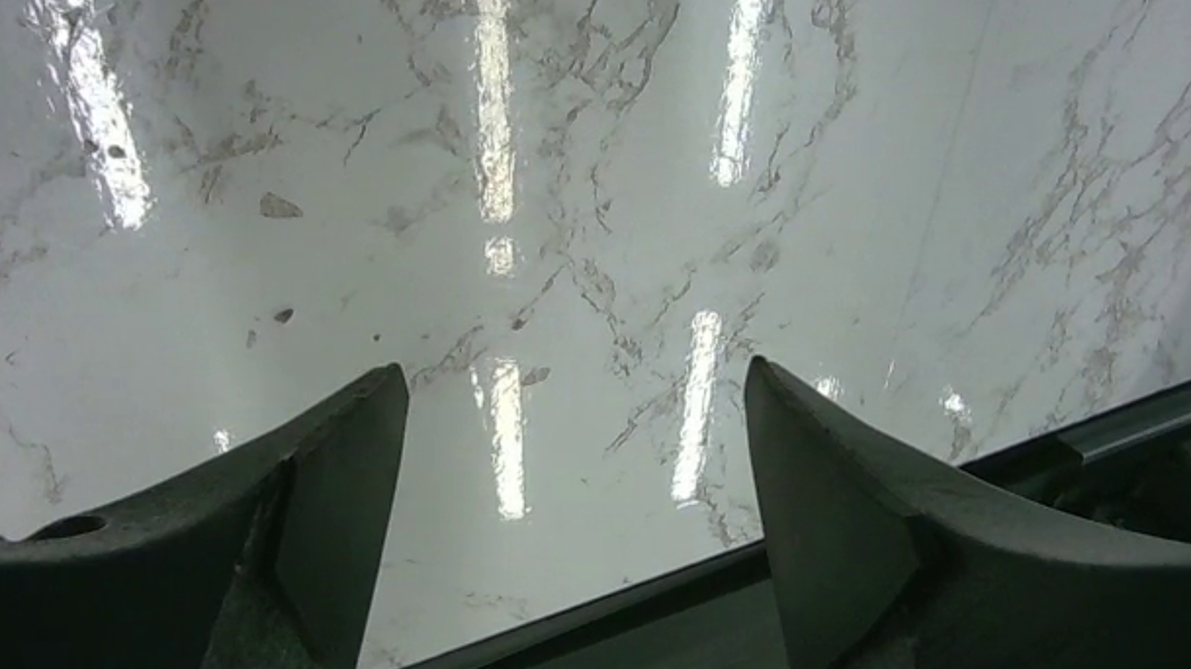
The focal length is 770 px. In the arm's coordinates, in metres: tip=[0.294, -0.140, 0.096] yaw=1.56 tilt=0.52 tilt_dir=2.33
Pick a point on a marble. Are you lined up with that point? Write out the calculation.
Marble: pixel (554, 114)
Spot straight below the gripper: (456, 209)
Gap right in the image ≈ 0.030 m
Gap up in the image ≈ 0.024 m
Image right, in the arm's axes = (cos(yaw), sin(yaw)) = (cos(1.56), sin(1.56)) = (0.011, 1.000)
Image up, in the arm's axes = (-sin(yaw), cos(yaw)) = (-1.000, 0.011)
Move = gap right · image right + gap up · image up = 0.030 · (0.011, 1.000) + 0.024 · (-1.000, 0.011) = (-0.024, 0.030) m
Target = tip + move = (0.294, -0.140) + (-0.024, 0.030) = (0.270, -0.110) m
Distance to move = √((-0.024)² + 0.030²) = 0.038 m
Lined up (within 0.02 m)? 0.038 ≥ 0.02, so no
